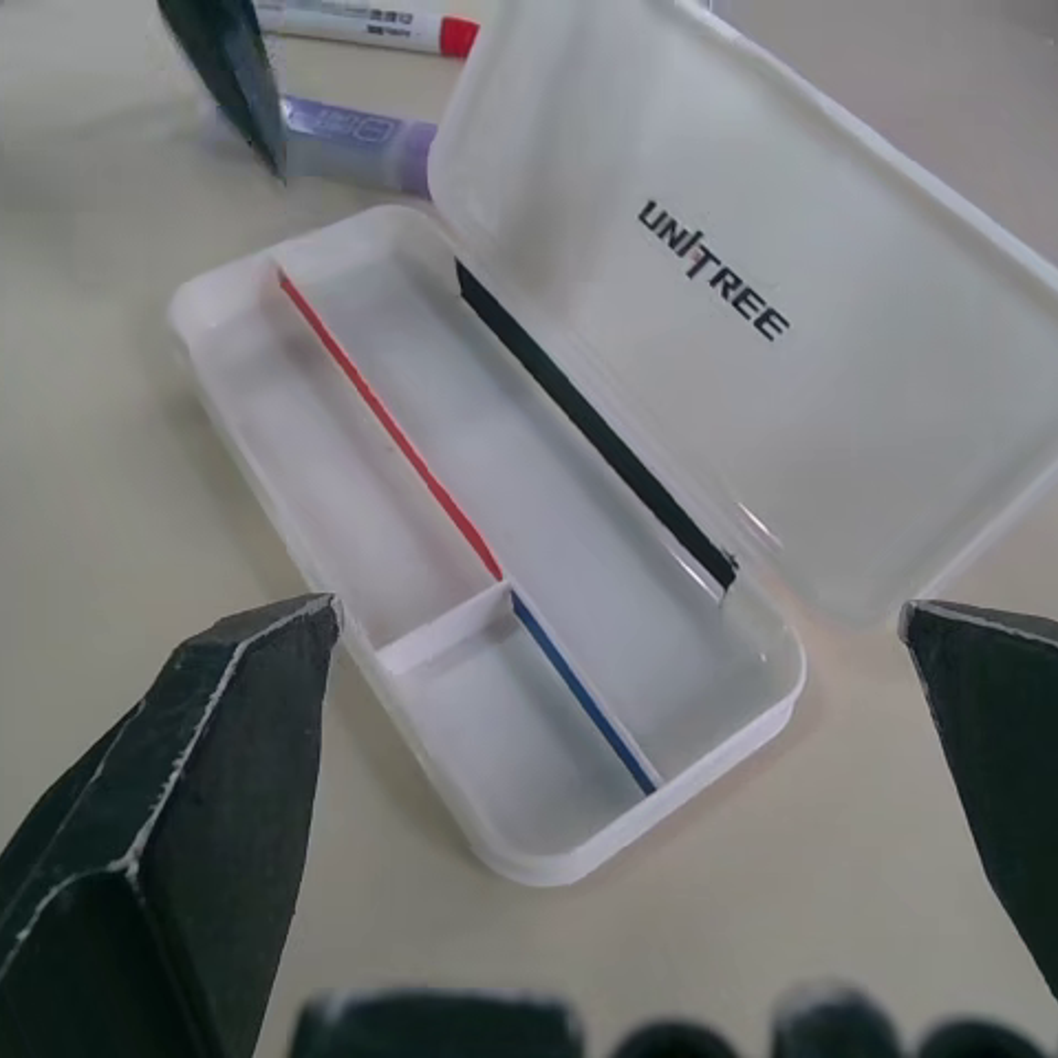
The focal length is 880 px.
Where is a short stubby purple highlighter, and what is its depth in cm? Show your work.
Location: (353, 144)
Edge pixels: (350, 176), (361, 113)
Span in pixels = √((361 − 350)² + (176 − 113)²) = 64 px
Actual span ≈ 2.2 cm
Depth = focal length × actual span / span in pixels = 880 × 2.2 / 64 = 30.3 cm
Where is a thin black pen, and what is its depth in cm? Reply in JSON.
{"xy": [591, 430], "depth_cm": 23.9}
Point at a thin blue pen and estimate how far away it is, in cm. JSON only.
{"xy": [583, 695], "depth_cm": 20.4}
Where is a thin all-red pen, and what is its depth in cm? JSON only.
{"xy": [391, 422], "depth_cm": 23.7}
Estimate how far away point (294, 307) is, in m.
0.268
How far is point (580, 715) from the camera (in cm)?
20.5
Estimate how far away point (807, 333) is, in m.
0.199
